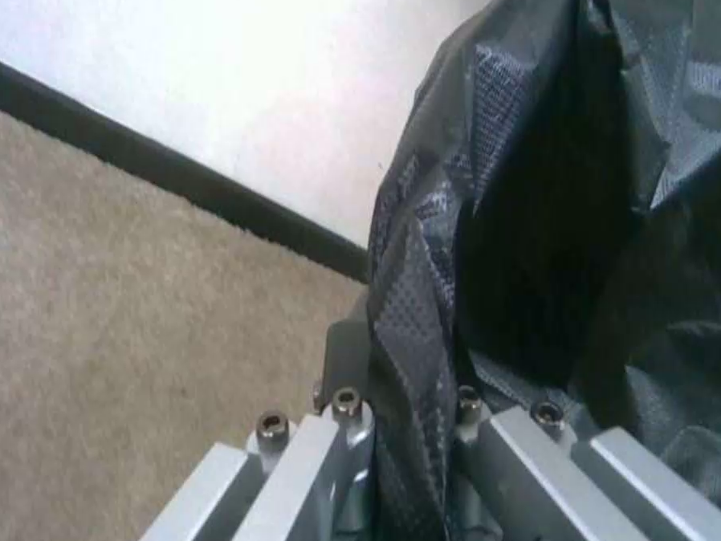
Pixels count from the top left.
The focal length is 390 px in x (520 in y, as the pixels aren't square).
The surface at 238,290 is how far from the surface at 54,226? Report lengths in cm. Around 21.2 centimetres.
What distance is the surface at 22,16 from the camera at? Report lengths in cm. 40.3 centimetres.
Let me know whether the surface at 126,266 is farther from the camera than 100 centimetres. no
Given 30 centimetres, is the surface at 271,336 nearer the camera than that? no
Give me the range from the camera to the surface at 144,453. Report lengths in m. 0.397 metres from the camera.
